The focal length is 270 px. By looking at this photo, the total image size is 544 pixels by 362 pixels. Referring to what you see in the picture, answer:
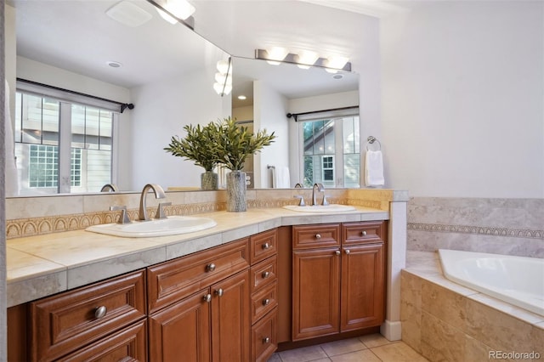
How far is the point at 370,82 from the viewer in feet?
8.31

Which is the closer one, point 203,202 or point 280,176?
point 203,202

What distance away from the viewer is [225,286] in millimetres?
1214

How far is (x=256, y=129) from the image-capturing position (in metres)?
2.26

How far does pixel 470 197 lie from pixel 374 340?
1.38 meters

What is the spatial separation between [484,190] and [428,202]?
0.41 m

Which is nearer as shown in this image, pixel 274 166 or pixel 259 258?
pixel 259 258

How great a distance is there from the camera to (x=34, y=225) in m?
1.08

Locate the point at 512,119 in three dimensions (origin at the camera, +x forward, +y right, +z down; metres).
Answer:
(2.14, 1.88, -0.48)

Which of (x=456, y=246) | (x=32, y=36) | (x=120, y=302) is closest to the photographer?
(x=120, y=302)

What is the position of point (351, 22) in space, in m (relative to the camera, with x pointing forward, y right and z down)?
(2.56, 0.75, -1.49)

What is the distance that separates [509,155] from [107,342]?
2.78 metres

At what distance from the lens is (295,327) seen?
5.70 ft

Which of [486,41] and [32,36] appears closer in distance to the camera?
[32,36]

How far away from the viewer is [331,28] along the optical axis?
2.55 m

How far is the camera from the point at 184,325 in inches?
39.8

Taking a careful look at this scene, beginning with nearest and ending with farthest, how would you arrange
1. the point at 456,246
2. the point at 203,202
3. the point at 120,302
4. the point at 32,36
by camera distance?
the point at 120,302 < the point at 32,36 < the point at 203,202 < the point at 456,246

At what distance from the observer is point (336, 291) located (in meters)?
1.81

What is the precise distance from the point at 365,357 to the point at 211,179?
5.15 ft

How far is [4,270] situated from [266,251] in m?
1.18

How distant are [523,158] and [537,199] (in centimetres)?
33

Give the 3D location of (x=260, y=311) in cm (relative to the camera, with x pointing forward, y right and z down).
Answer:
(149, -6, 71)

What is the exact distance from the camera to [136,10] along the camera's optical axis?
157cm
